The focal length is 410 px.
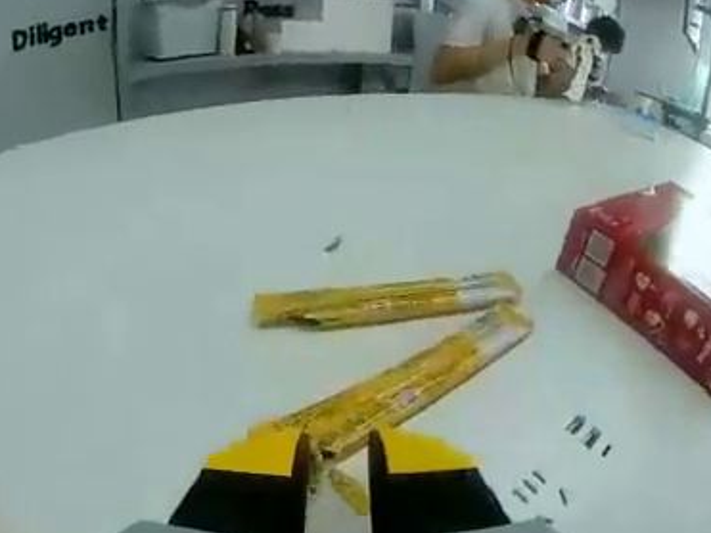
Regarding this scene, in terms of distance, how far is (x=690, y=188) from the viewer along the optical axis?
512mm

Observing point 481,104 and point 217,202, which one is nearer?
point 217,202

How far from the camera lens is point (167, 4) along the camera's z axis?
1.20 metres

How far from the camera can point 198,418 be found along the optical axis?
5.80 inches

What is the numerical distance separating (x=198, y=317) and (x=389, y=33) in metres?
2.06

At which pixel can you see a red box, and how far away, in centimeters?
(650, 296), 19.8 centimeters

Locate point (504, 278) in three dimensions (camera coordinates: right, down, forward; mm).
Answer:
(92, 8, 237)

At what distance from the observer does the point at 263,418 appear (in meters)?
0.15

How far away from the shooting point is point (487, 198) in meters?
0.35

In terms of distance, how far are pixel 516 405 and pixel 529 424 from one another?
0.039 feet

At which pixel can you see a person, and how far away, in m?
(506,18), 0.929 m

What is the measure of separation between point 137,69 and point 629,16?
503.4 cm

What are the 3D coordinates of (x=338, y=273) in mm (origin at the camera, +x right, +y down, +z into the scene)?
(-10, 4, 237)

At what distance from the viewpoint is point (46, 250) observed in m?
0.22

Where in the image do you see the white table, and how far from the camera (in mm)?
[94, 298], 195 mm

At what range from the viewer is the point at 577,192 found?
396 millimetres

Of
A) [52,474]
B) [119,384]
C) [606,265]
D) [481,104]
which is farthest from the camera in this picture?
[481,104]

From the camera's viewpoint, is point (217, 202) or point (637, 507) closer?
point (637, 507)

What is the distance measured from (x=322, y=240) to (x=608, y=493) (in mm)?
221

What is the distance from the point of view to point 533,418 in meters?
0.16
